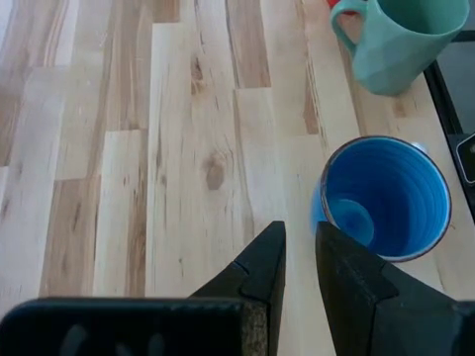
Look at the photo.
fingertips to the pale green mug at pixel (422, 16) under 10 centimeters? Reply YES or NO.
NO
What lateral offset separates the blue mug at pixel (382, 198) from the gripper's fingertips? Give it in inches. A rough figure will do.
Roughly 3 inches to the right for the blue mug at pixel (382, 198).
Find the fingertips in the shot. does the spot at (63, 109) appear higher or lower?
In the shot, the spot at (63, 109) appears higher than the fingertips.
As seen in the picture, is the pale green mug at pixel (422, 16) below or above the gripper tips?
In the picture, the pale green mug at pixel (422, 16) is above the gripper tips.
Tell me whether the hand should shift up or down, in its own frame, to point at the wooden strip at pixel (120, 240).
To aim directly at the wooden strip at pixel (120, 240), the end effector must shift, in its own frame, down.
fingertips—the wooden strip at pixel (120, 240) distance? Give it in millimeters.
Around 236 millimeters to the wooden strip at pixel (120, 240).
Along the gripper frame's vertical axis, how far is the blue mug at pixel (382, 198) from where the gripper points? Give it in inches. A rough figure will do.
The gripper's vertical error to the blue mug at pixel (382, 198), expressed in its own frame, is 2 inches down.
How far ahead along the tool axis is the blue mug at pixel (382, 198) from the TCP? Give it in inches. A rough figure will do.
6 inches forward.
